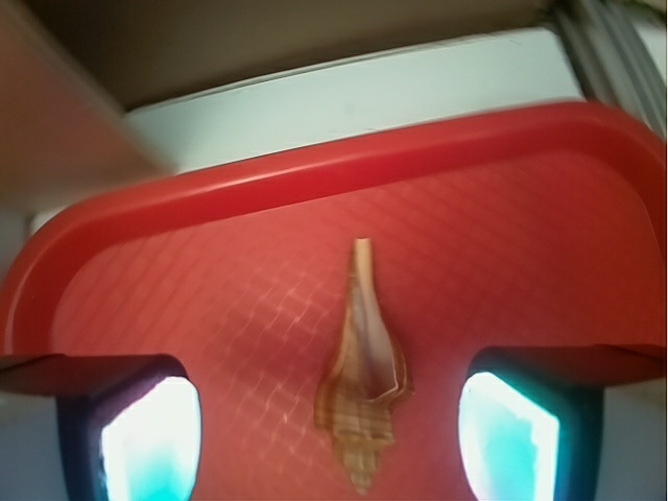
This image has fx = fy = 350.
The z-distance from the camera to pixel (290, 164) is six inches.
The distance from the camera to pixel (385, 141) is six inches.
